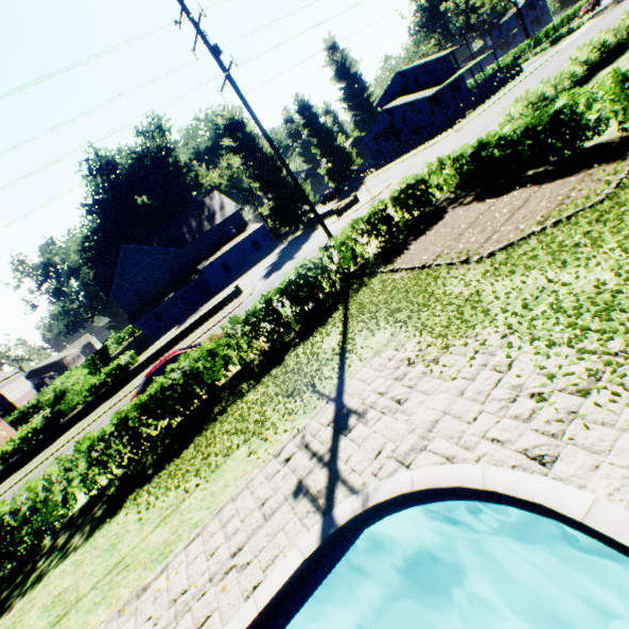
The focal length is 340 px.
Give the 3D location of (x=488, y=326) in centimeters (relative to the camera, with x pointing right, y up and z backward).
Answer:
(332, -22, -659)

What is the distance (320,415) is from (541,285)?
5124 mm

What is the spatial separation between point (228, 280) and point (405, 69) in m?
42.5

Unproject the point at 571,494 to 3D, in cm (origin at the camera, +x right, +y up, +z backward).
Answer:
(264, -185, -357)

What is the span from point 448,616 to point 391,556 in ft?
6.03

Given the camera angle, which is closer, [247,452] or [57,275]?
[247,452]

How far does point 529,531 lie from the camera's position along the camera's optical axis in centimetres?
428

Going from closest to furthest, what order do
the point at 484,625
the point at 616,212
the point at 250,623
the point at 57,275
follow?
the point at 250,623
the point at 484,625
the point at 616,212
the point at 57,275

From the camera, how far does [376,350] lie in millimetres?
8299

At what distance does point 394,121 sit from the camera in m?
48.7

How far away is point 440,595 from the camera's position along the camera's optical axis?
5.61m

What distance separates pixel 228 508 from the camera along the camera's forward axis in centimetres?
659

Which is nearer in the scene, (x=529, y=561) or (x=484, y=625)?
(x=529, y=561)

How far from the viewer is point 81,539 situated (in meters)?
9.09

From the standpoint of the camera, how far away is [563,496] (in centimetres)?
359

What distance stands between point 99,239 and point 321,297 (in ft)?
177

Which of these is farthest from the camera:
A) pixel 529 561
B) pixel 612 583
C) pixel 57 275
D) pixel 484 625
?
pixel 57 275

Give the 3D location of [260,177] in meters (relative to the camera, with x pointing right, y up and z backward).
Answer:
(-6.18, 15.51, -38.23)

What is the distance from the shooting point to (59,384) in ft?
82.0

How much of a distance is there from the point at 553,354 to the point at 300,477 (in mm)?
4585

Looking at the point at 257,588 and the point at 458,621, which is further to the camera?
the point at 458,621

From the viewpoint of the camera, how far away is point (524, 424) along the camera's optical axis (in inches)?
179

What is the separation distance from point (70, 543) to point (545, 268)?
13.8m
